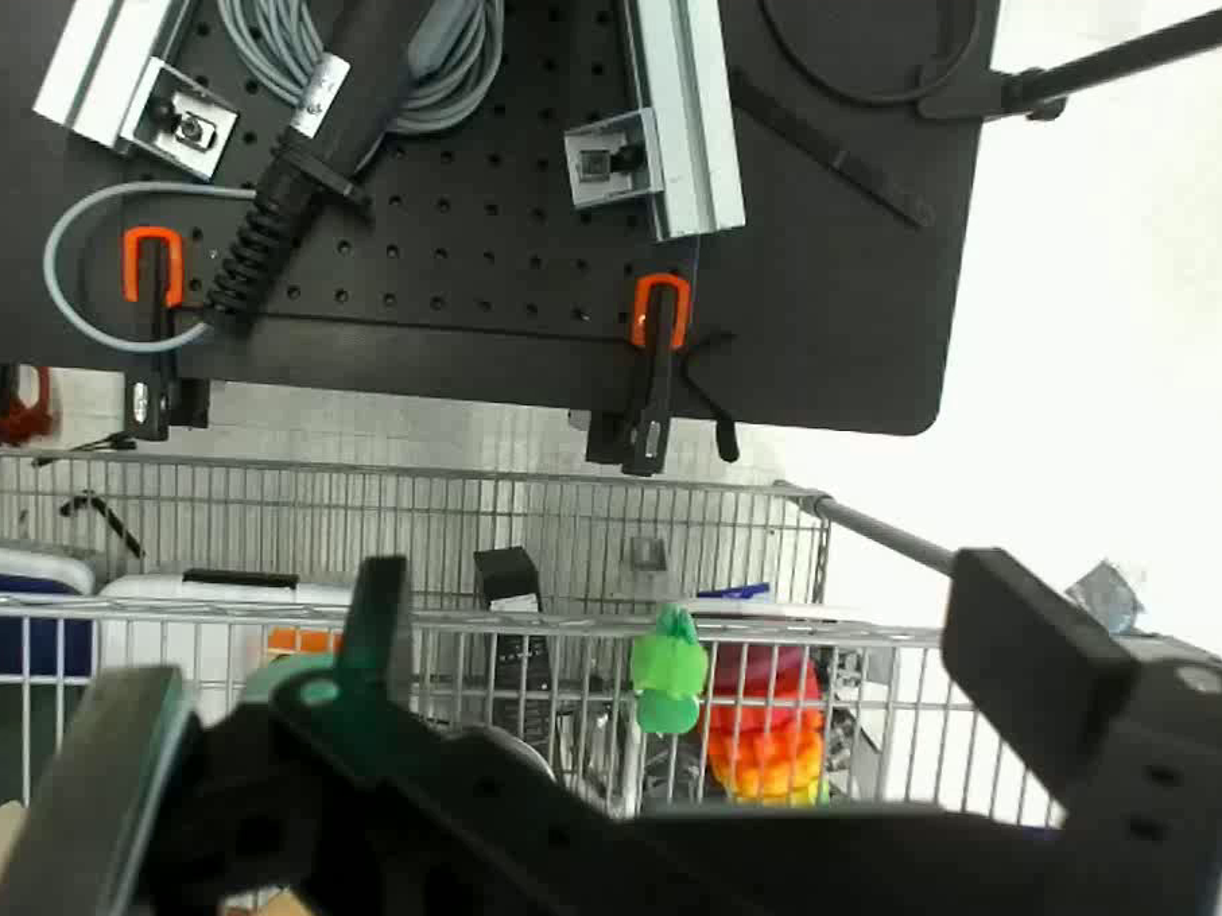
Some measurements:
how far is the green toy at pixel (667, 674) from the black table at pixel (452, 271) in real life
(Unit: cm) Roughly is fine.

27 cm

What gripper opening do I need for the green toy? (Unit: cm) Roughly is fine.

5 cm

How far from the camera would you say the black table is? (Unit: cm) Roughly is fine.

54 cm

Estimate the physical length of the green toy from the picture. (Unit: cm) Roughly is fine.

8 cm

